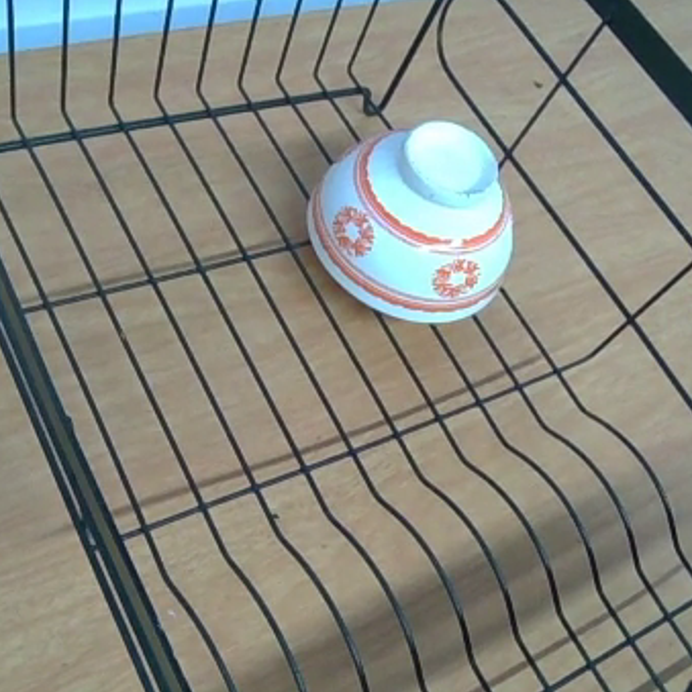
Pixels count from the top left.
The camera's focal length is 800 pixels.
> What gripper opening do I need for the bowl seen at (407, 219)?
(A) 10.0 cm
(B) 6.7 cm
A
> From the camera, how far is the bowl seen at (407, 219)?
(A) 38.6 cm
(B) 84.3 cm
(C) 17.6 cm
A
